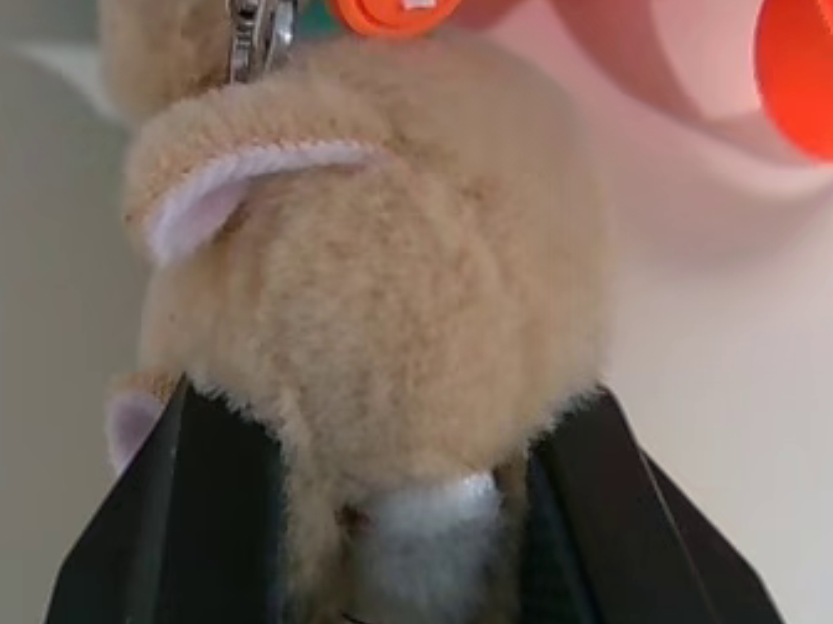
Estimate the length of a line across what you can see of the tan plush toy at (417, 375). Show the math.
True size ~ 4.0 cm
Endpoints: (118, 384), (601, 370)
Size in the image = sqrt((601 - 118)**2 + (384 - 370)**2) = 483 px
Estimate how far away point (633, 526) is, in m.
0.068
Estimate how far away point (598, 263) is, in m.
0.079
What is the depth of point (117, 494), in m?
0.071
